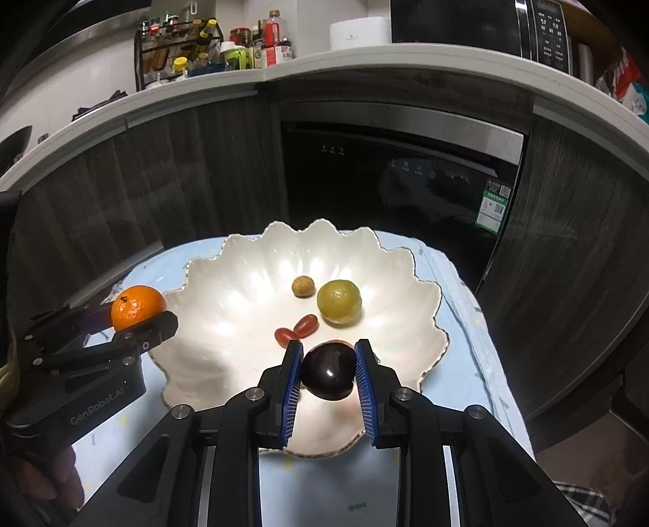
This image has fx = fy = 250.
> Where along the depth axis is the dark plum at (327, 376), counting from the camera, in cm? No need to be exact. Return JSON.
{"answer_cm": 10}
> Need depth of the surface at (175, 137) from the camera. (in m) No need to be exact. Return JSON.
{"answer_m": 0.44}
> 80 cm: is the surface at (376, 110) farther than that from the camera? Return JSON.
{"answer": false}
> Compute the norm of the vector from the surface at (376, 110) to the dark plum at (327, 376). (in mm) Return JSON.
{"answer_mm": 462}
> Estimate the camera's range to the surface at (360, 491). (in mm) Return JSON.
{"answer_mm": 145}
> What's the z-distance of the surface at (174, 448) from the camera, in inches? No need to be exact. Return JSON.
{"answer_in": 2}
